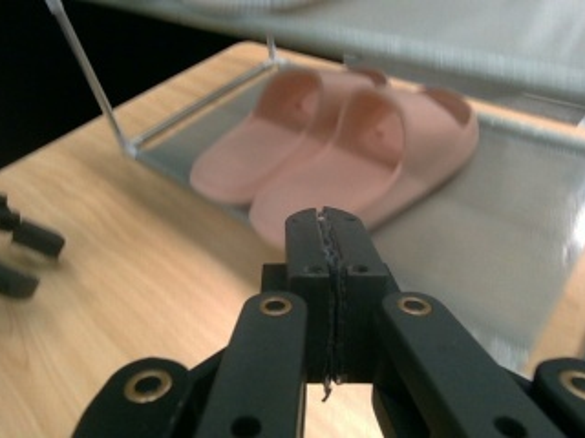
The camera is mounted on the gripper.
Operator: Distance of the surface at column 401, row 265 from the lens, in centimeters?
Robot: 31.1
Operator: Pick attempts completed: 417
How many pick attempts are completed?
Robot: 417 pick attempts have been completed.
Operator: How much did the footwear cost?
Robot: I can't tell the price of the footwear from the photo.
Operator: From the camera, how far is the surface at column 203, row 311, in centimeters?
Robot: 30.8
Operator: How far does the camera sit from the pink slippers at column 339, row 152, in centimeters?
Robot: 37.1
Operator: Distance between the pink slippers at column 339, row 152 and the surface at column 417, row 281 please
(in centimeters)
Robot: 14.0
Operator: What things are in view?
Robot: In view are a pair of pink slippers, a rack with grey shelves and metal supports, a light wood-look surface, a black gripper and some black parts at the left edge.
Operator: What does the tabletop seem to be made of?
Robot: The tabletop seems to be made of light wood or a wood-look material.
